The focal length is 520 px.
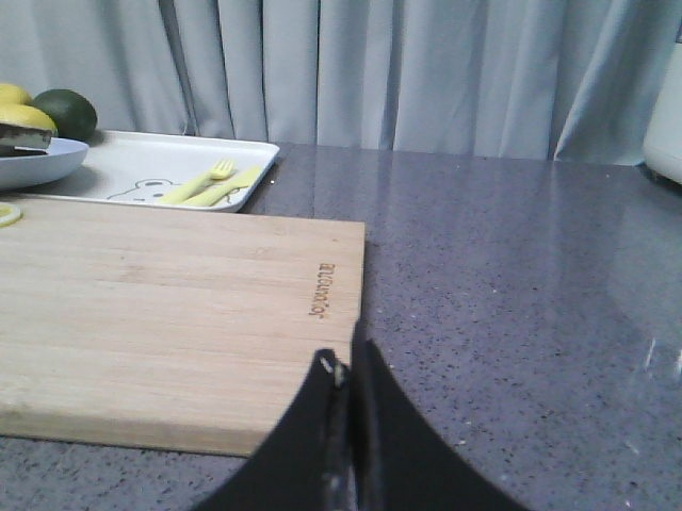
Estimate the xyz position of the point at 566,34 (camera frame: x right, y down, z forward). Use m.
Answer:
(0.292, -0.267, 0.677)

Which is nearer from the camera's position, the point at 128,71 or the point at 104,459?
the point at 104,459

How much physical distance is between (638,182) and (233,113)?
0.546 meters

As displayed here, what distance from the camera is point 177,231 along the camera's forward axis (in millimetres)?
392

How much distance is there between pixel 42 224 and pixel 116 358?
19.6 cm

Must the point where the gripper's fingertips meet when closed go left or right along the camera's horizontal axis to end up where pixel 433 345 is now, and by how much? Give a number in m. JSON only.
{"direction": "right", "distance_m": 0.051}

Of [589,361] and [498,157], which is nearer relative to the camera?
[589,361]

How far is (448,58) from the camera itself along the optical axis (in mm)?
697

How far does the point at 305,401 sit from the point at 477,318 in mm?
259

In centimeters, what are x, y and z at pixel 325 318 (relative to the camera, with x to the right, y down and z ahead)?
(-0.7, 4.1, 28.7)

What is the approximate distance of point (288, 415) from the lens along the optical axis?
0.085 m

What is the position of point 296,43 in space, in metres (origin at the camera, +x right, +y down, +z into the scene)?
(-0.055, -0.269, 0.709)

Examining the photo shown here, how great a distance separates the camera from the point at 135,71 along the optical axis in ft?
2.463

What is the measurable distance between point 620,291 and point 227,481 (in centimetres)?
37.7

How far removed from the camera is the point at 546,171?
27.20 inches

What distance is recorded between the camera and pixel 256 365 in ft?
0.813

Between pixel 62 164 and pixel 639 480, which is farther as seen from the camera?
pixel 62 164

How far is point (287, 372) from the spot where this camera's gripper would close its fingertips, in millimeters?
134

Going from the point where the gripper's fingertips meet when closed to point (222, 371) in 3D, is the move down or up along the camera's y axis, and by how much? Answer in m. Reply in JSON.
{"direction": "down", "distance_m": 0.027}

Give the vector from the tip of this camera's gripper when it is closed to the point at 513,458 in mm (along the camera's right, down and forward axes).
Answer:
(71, 59, 108)

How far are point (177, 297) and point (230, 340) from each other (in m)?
0.056

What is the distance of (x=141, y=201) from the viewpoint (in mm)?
451

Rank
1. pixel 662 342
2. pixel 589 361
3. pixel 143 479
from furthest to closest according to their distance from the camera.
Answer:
pixel 662 342 → pixel 589 361 → pixel 143 479

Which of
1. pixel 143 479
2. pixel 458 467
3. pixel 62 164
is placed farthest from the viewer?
pixel 62 164

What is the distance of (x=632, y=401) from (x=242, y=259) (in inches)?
9.40

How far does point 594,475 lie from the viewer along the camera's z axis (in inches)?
8.58

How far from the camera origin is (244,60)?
72.5 centimetres
